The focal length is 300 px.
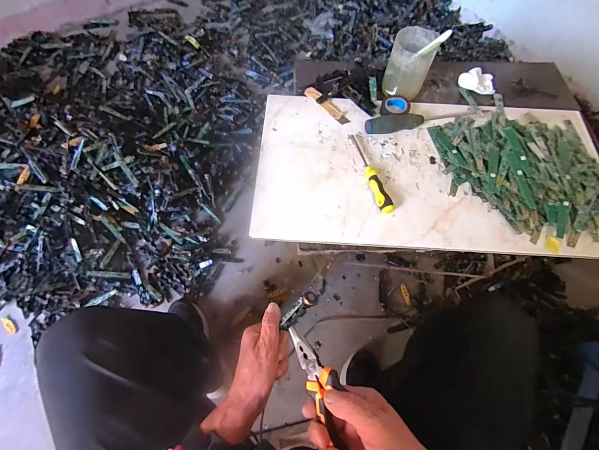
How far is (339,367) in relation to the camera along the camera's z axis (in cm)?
77.6

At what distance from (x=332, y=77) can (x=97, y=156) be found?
25.69 inches

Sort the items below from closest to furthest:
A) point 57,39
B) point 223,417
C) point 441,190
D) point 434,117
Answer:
point 223,417, point 441,190, point 434,117, point 57,39

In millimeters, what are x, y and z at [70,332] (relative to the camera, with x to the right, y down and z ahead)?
(-271, 127, 357)

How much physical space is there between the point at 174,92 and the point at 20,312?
808mm

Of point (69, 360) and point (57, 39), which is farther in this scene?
point (57, 39)

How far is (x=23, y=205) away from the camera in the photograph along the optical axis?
790 mm

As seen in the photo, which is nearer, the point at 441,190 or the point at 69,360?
the point at 69,360

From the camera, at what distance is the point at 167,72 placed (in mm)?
1120

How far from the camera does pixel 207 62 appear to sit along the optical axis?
115.8cm

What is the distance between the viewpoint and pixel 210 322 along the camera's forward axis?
0.807 metres

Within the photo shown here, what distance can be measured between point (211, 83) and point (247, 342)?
3.372ft

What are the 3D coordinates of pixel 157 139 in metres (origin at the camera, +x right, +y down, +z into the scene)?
(-0.442, -0.265, 0.939)

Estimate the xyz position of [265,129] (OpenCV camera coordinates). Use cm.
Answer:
(-6.0, -16.8, 53.2)

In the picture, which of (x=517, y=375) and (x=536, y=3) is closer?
(x=517, y=375)

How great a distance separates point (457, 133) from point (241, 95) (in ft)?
2.643

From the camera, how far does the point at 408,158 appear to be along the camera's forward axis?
0.521 m

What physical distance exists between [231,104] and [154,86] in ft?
0.965

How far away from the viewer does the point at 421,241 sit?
0.459 m

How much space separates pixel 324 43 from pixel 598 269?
1.186 metres

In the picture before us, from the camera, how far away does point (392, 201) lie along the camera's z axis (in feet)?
1.558

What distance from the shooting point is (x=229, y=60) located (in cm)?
118.3

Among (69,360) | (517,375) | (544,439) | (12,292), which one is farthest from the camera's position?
(12,292)
